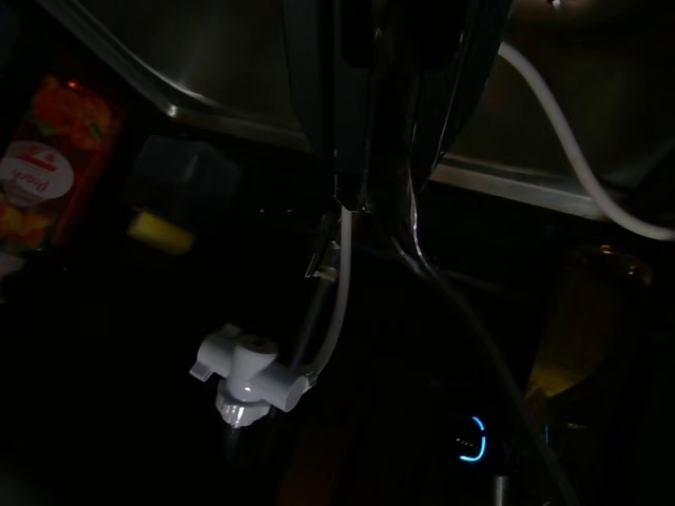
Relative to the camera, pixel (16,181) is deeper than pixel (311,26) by 40.8 centimetres.
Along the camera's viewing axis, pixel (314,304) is 47.4 centimetres out.
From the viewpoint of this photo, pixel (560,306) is 39.8 centimetres away.
